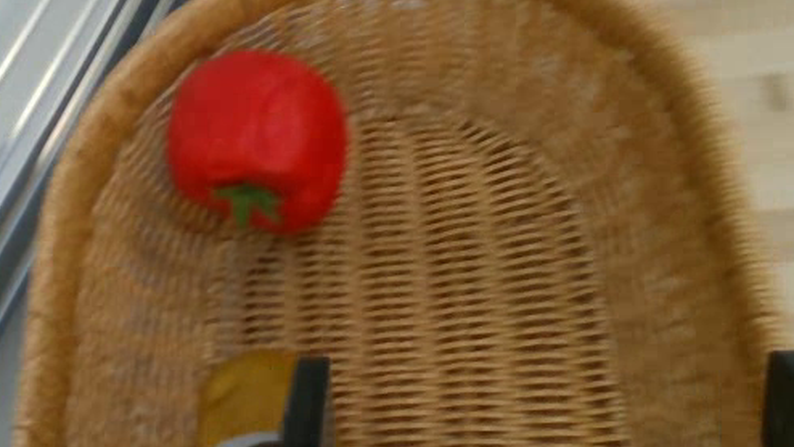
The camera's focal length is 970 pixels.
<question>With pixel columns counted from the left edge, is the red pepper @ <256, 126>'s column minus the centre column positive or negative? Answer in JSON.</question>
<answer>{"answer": "negative"}</answer>
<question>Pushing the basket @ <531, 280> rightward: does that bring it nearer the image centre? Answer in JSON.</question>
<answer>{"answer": "no"}</answer>
